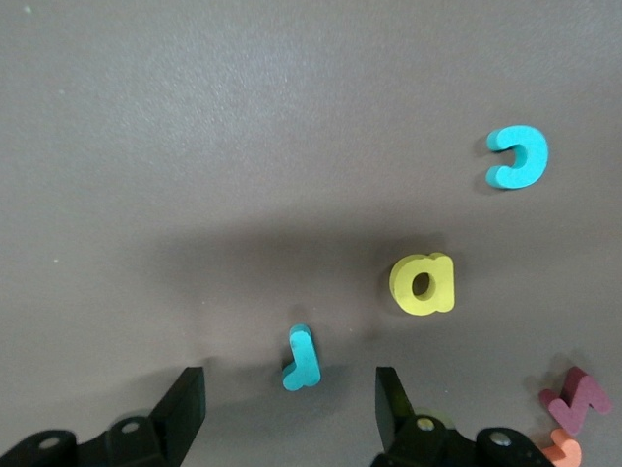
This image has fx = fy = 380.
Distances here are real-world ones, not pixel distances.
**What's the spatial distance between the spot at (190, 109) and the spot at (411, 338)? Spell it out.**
Thirteen centimetres

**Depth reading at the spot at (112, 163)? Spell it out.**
Fifteen centimetres

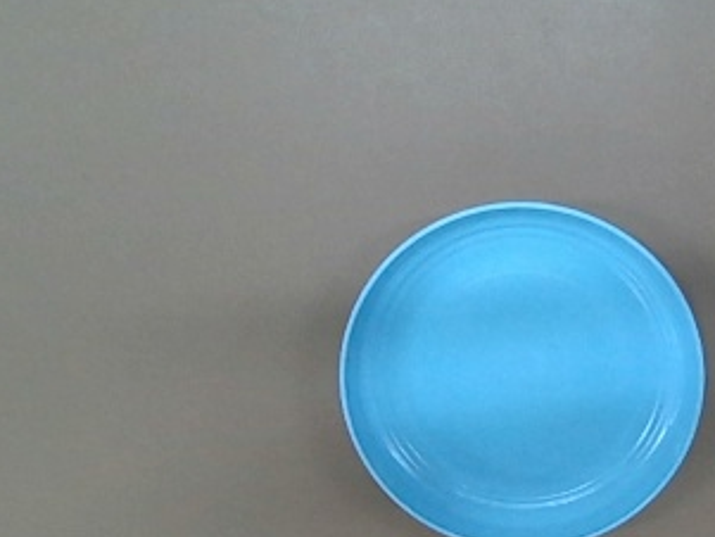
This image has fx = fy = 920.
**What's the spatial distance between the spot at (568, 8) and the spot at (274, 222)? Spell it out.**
Nineteen centimetres

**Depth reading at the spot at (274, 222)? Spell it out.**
Fifty-two centimetres

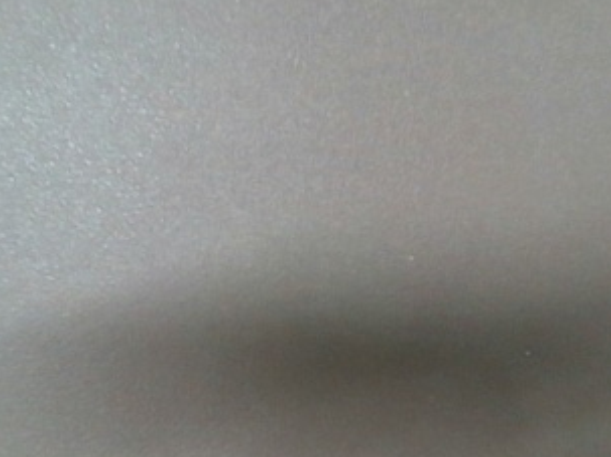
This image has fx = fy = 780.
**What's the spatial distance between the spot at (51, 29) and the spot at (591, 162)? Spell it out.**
Eleven centimetres

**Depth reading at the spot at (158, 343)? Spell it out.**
Fifteen centimetres

